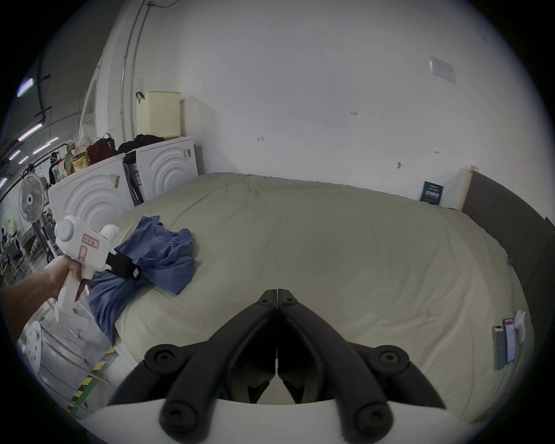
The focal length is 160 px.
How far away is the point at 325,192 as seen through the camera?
0.813 metres

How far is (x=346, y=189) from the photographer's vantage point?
0.878 m

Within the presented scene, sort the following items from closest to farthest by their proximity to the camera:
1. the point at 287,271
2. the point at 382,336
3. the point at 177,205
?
1. the point at 382,336
2. the point at 287,271
3. the point at 177,205

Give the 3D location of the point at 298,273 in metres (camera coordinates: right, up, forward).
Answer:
(0.046, -0.115, 0.360)

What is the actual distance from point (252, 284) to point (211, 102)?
1.480 meters

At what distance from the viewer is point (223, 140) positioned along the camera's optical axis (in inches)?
48.30

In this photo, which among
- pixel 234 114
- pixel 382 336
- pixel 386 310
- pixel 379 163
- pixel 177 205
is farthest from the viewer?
pixel 234 114

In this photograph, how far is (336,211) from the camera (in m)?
0.628

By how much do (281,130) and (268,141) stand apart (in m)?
0.125

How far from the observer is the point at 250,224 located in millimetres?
543

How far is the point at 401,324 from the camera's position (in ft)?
0.709

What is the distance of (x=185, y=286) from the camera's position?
1.057 feet

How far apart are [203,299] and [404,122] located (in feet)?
4.229

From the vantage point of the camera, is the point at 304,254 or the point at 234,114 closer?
the point at 304,254

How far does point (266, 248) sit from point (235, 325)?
0.371 metres

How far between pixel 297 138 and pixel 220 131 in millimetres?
678

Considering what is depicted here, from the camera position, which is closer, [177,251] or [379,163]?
[177,251]

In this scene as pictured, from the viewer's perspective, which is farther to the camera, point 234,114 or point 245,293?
point 234,114

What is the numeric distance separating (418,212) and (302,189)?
0.635 meters

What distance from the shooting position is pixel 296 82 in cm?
82.5

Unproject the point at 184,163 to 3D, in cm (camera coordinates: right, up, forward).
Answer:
(-76.5, 48.3, 116.0)

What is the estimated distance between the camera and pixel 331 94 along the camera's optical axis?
79.2 cm

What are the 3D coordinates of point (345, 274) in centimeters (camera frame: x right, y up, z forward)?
(15.6, -12.1, 34.6)
